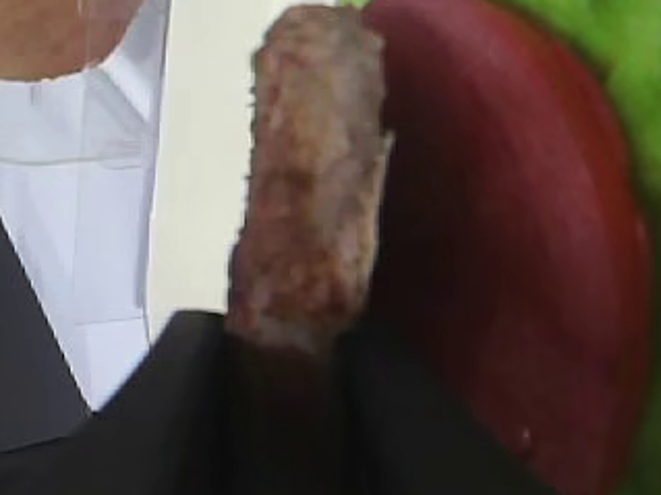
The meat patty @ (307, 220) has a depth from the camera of 10.8cm.
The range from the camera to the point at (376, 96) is 11.3cm.
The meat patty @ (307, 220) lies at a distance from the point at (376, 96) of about 1.7cm.
